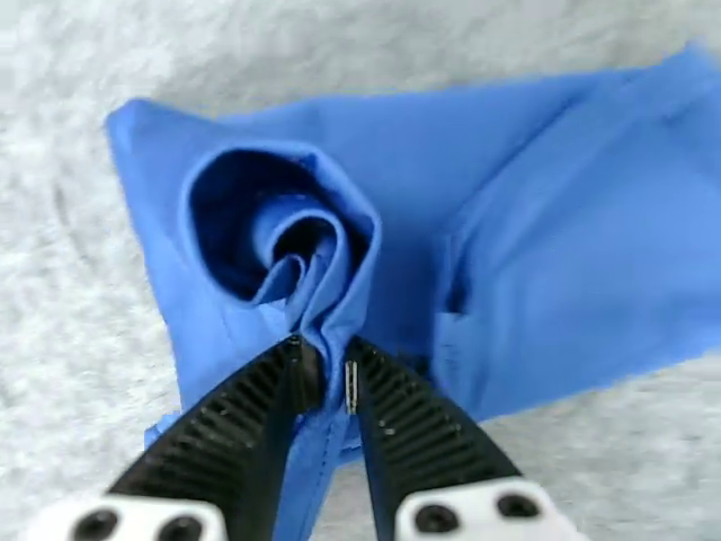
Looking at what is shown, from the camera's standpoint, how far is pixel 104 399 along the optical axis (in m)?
0.20

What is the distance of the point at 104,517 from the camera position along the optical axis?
73mm

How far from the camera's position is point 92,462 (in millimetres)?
210

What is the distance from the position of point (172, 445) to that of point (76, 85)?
136 mm

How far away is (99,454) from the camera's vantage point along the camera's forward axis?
20.9cm

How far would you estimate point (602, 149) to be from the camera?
0.571ft

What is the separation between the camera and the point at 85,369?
199 mm

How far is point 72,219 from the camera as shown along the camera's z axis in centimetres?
18.3

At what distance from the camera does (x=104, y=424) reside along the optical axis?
205mm

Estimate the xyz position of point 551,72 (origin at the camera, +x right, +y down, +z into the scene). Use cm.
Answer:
(6.9, -6.5, 17.4)

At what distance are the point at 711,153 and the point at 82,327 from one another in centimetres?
23.2

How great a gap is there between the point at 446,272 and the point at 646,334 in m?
0.08

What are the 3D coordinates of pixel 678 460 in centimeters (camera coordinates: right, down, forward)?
(14.0, 8.3, 21.7)

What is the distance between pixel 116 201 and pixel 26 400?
0.09 metres

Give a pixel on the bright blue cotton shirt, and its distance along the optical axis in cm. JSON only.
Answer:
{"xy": [541, 214], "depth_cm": 17.8}

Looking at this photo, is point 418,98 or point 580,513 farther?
point 580,513

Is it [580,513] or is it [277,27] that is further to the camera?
[580,513]
